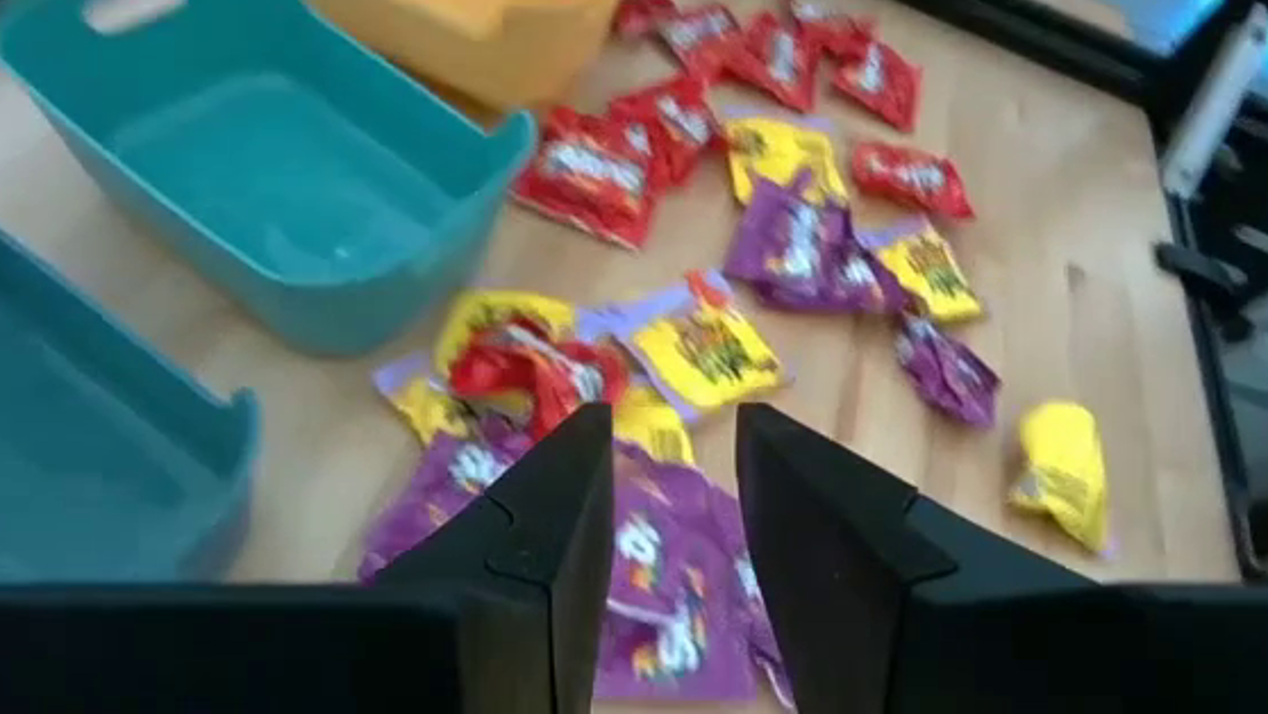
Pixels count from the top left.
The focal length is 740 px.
What's the distance between the light teal bin near 305,171 and the red packet near 907,176 in inches? A rough figure will do. Somewhere around 15 inches.
how long is the red packet near 907,176
Use inches. A rough figure will do. close to 3 inches
